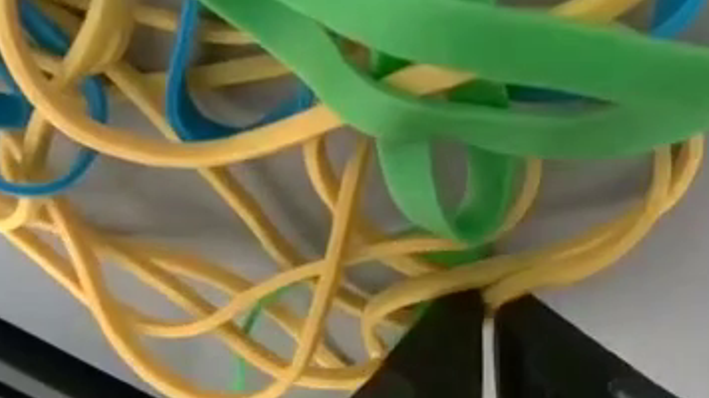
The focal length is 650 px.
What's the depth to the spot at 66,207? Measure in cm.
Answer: around 11.3 cm
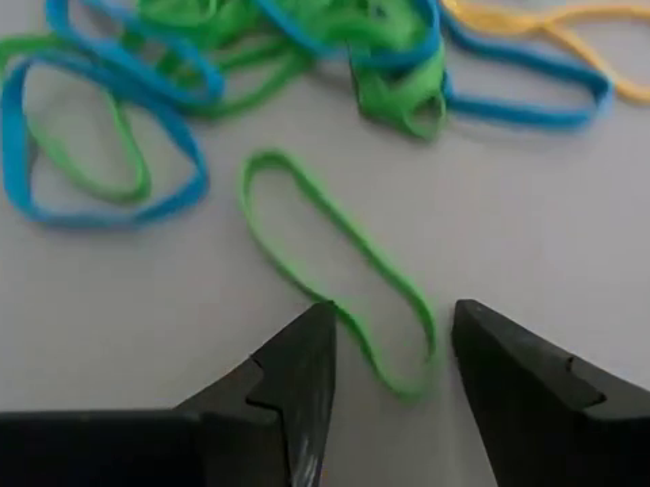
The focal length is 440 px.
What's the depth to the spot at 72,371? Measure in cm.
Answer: around 11.7 cm
